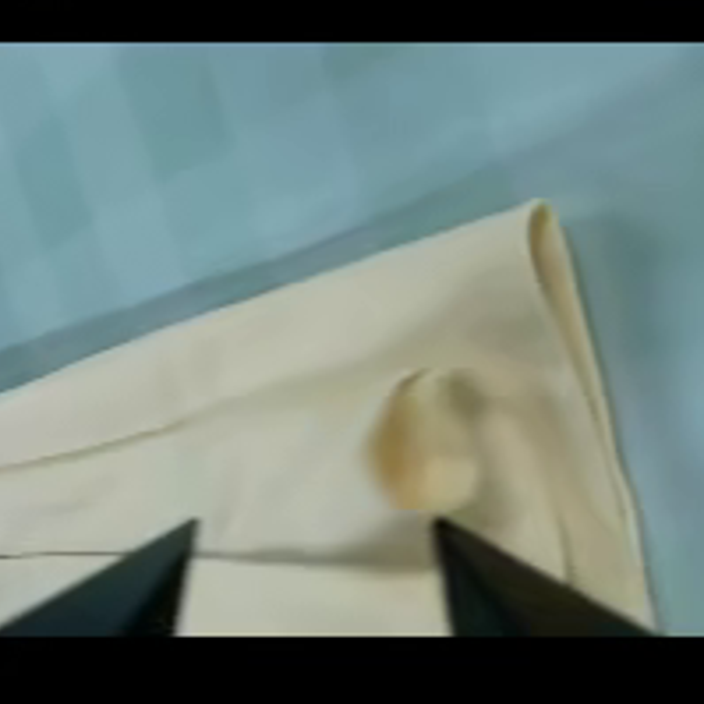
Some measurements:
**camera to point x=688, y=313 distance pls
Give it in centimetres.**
17.0 centimetres

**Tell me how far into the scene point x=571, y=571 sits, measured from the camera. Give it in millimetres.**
200 millimetres

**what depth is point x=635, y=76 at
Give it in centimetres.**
16.5 centimetres

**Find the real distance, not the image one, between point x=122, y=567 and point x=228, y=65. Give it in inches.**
5.7 inches

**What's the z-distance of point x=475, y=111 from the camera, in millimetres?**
188 millimetres

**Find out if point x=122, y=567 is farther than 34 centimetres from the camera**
No

